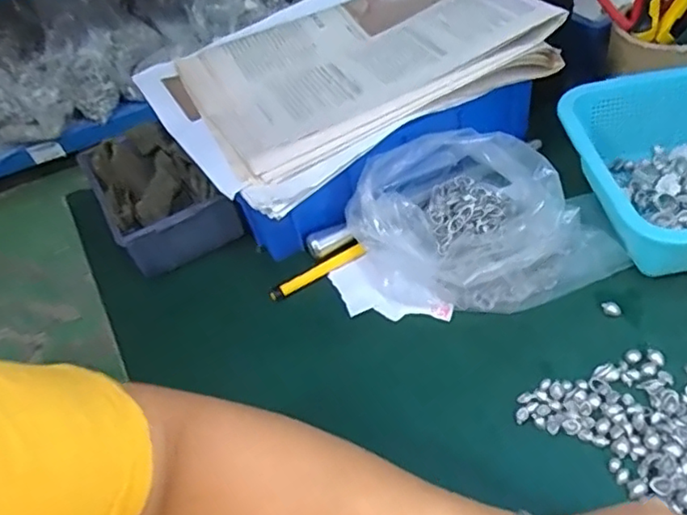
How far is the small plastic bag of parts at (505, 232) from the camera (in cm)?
47.1
